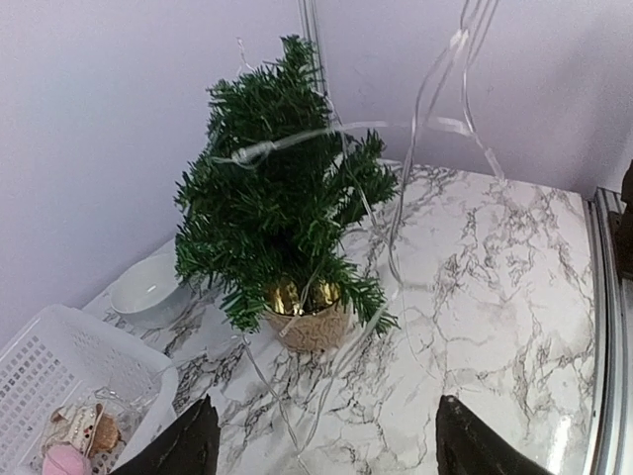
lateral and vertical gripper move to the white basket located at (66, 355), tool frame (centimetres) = 32 to the left and 17 down
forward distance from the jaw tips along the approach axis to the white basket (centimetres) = 17
